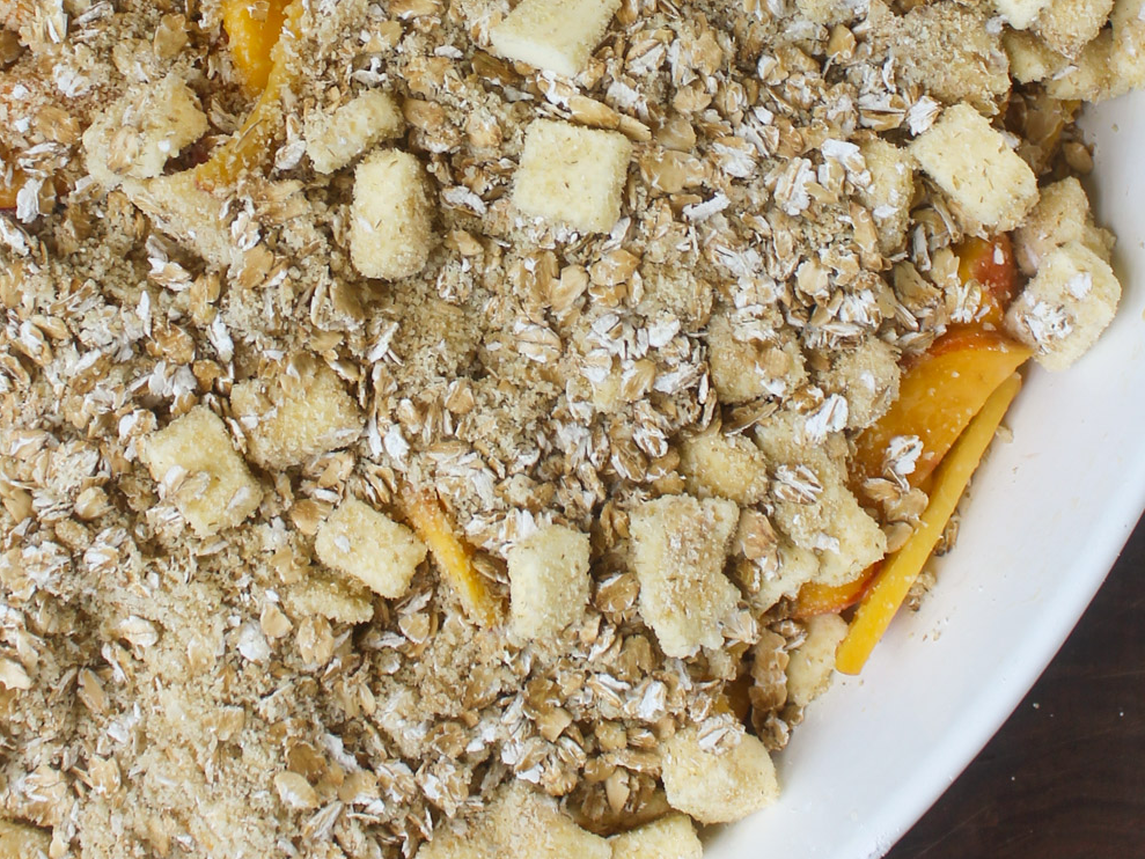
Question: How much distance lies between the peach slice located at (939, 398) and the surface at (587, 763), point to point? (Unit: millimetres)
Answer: Just about 83mm.

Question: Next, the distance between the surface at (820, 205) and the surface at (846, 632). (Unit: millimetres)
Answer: The distance is about 74mm.

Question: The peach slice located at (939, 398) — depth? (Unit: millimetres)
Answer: That's 308mm.

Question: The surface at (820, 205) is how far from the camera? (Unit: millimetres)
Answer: Maybe 290mm.

